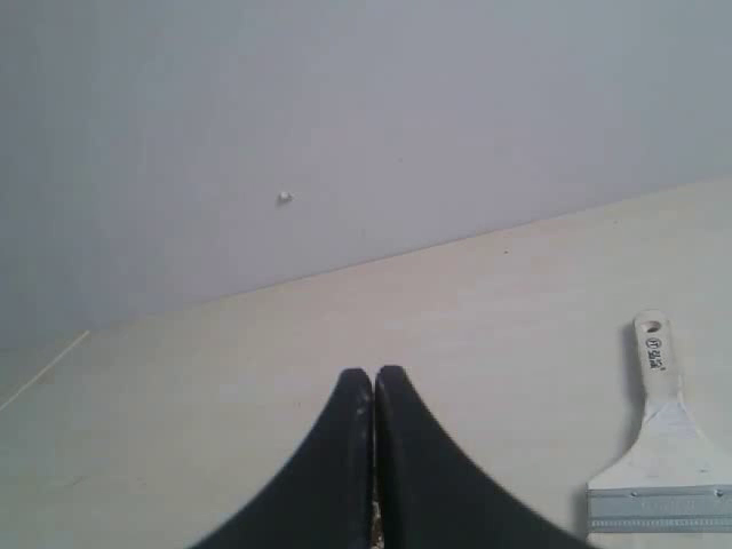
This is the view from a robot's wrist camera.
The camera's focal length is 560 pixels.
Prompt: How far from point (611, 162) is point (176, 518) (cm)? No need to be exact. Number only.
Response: 54

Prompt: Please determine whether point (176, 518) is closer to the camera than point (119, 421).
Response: yep

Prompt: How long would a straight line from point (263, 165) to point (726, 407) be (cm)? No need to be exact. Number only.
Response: 58

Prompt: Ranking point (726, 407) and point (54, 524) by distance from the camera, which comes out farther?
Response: point (54, 524)

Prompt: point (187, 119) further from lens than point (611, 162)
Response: yep

